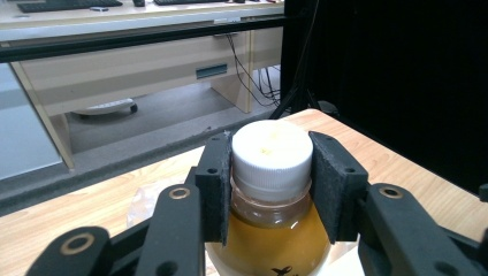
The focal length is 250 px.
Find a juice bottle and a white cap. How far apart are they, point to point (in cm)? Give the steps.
Juice bottle: at (279, 244), depth ≈ 8.9 cm
White cap: at (272, 144), depth ≈ 9.3 cm
Gap across the image ≈ 3.6 cm
Depth gap = 9.3 − 8.9 = 0.4 cm
Total distance = √(gap across the image² + depth gap²) = √(3.6² + 0.4²) = 3.6 cm
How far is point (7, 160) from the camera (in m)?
1.19
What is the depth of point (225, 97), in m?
2.10
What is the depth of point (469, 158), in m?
1.09
